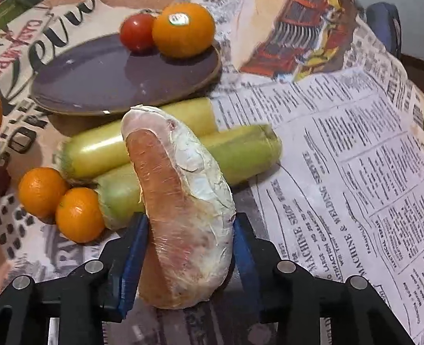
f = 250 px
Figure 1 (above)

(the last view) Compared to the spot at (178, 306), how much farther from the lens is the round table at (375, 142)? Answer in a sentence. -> The offset in depth of the round table at (375, 142) relative to the spot at (178, 306) is 6.1 centimetres.
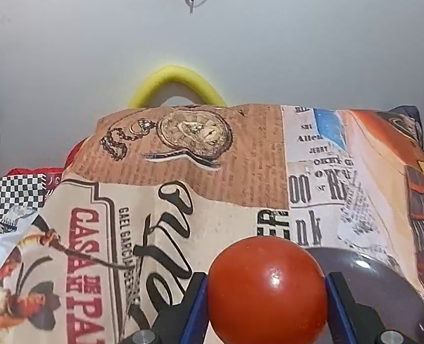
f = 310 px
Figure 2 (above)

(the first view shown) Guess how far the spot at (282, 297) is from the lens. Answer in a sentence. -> The depth of the spot at (282, 297) is 7.0 centimetres.
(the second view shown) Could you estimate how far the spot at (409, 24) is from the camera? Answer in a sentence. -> The spot at (409, 24) has a depth from the camera of 111.8 centimetres.
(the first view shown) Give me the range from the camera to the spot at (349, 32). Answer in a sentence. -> The camera depth at the spot at (349, 32) is 26.7 centimetres.
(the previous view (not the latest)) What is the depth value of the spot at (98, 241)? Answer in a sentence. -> The estimated depth of the spot at (98, 241) from the camera is 13.8 centimetres.
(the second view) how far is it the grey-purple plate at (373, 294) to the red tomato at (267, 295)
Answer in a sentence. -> The 3D distance between the grey-purple plate at (373, 294) and the red tomato at (267, 295) comes to 24.8 centimetres.
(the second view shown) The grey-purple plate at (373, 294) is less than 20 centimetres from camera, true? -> no
